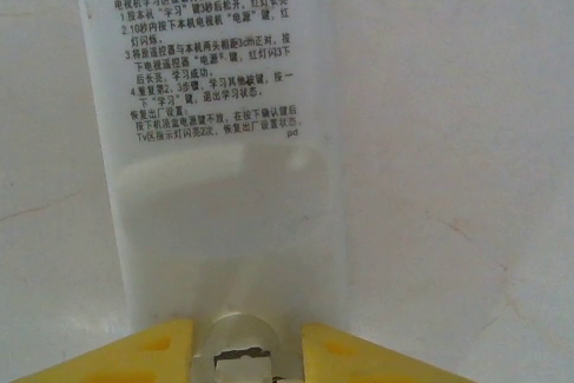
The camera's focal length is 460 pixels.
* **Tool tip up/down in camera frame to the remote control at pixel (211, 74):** up
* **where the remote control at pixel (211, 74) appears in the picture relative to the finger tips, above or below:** above
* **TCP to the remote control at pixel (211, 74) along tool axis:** 15 mm
